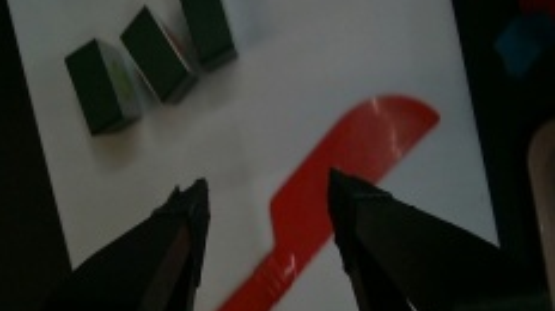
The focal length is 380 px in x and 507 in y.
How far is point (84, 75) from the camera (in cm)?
20.6
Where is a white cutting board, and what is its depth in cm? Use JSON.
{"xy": [326, 13], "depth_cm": 23.4}
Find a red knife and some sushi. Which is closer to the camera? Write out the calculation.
Red knife: pixel (374, 151), depth ≈ 23.6 cm
Sushi: pixel (151, 61), depth ≈ 20.2 cm
Compare the depths: 20.2 < 23.6
Answer: sushi
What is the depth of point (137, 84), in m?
0.238
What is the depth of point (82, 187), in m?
0.241
